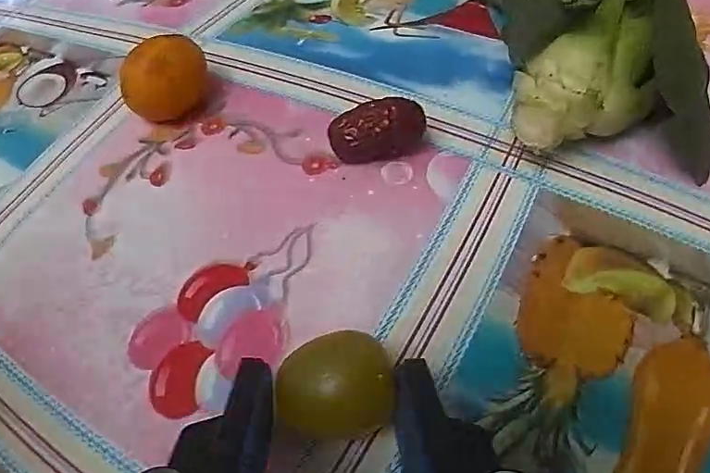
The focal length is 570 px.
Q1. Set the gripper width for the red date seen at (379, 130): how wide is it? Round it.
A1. 2 cm

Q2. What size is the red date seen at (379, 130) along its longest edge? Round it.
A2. 3 cm

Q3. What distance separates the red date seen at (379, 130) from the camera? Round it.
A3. 17 cm

